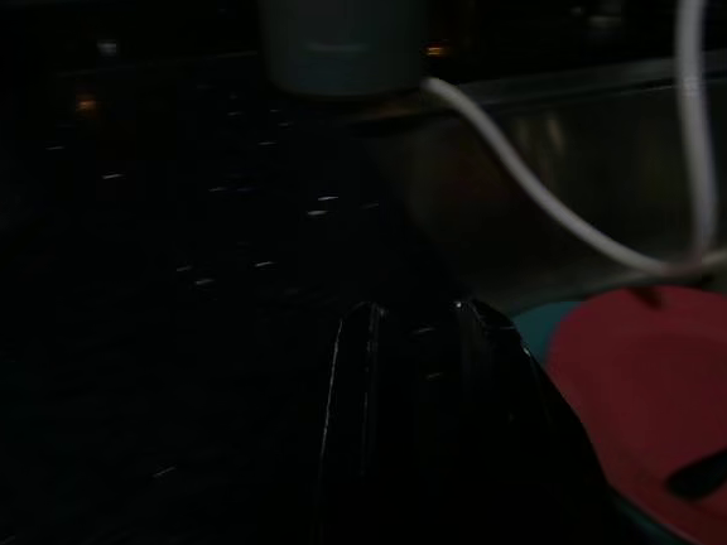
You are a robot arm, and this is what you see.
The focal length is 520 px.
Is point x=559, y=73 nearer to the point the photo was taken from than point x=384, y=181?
no

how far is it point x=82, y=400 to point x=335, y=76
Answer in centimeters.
Taking depth into account, point x=82, y=400 and point x=335, y=76 are 23.5 cm apart.

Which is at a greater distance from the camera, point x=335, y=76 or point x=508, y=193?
Between point x=335, y=76 and point x=508, y=193, the more distant from the lens is point x=508, y=193.

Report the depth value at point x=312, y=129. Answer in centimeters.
The camera sees point x=312, y=129 at a depth of 28.3 cm.

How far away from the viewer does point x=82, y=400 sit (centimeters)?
Point x=82, y=400 sits 13.5 cm from the camera.

